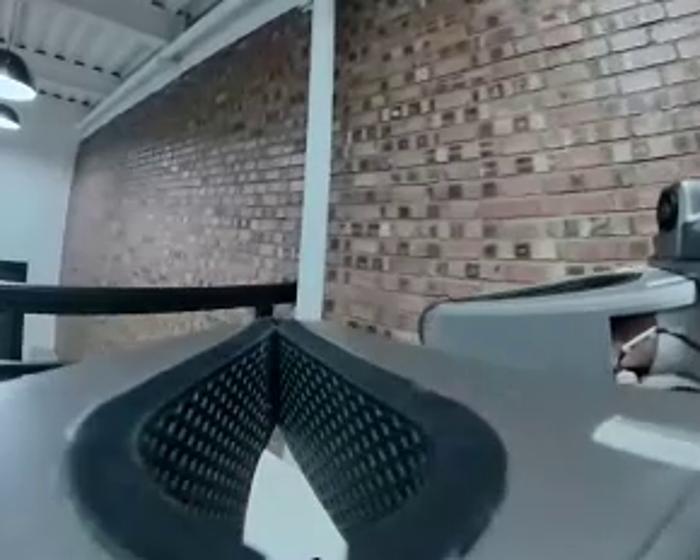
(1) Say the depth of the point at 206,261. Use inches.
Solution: It's about 81.0 in away.
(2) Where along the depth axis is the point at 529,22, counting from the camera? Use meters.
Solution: Maybe 0.912 m.
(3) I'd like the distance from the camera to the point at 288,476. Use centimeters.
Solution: Its depth is about 66.0 cm.
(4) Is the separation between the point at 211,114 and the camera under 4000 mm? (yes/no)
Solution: yes
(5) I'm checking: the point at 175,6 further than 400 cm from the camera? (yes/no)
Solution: no
